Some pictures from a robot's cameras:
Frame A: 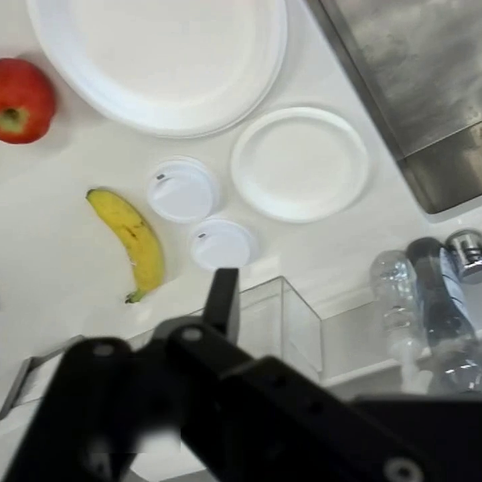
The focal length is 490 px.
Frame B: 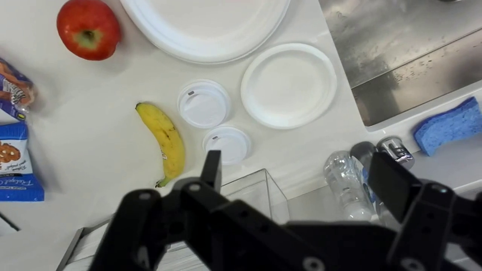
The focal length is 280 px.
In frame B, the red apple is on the left.
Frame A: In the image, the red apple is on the left.
